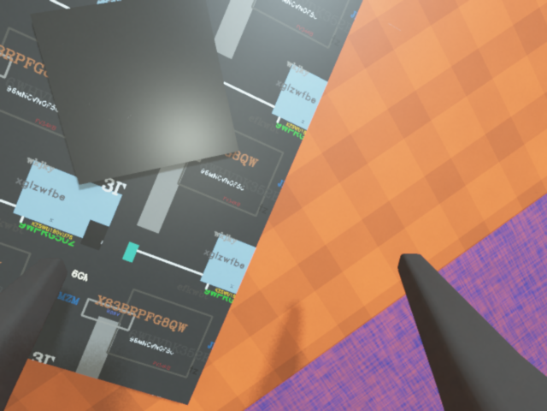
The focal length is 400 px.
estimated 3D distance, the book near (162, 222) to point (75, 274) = 4.1 cm.
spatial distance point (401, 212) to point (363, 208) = 2.1 cm.
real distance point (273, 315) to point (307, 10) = 14.1 cm.
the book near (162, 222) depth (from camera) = 16.6 cm.
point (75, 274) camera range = 16.3 cm.
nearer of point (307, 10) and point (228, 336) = Point (307, 10).
